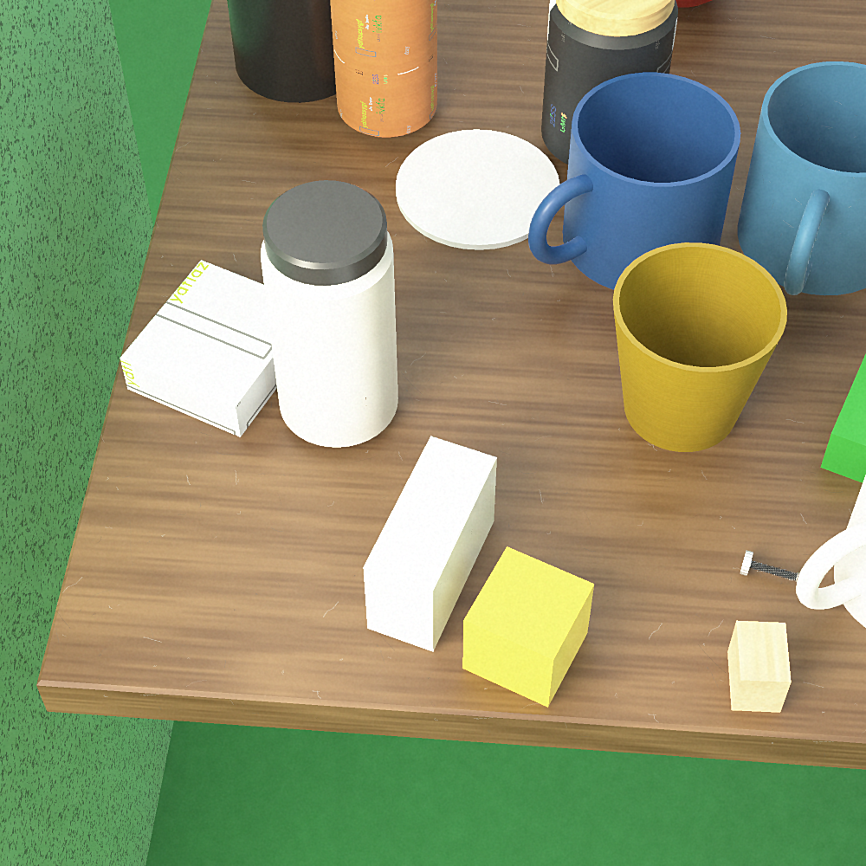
The camera is separated from the jar at column 331, row 312 by 75 cm.
In this image, the depth of point column 217, row 312 is roughly 86 cm.
The 3D distance between the jar at column 331, row 312 and the bolt at column 765, row 568 comes to 24 cm.
In this image, the depth of the block at column 759, row 666 is roughly 73 cm.
The direct distance between point column 240, row 28 and the block at column 759, row 666 works out to 50 cm.
Seen from the camera, the cup at column 693, row 328 lies at a depth of 85 cm.
In camera coordinates, the bolt at column 765, row 568 has a depth of 79 cm.
The camera is separated from point column 240, row 28 by 98 cm.
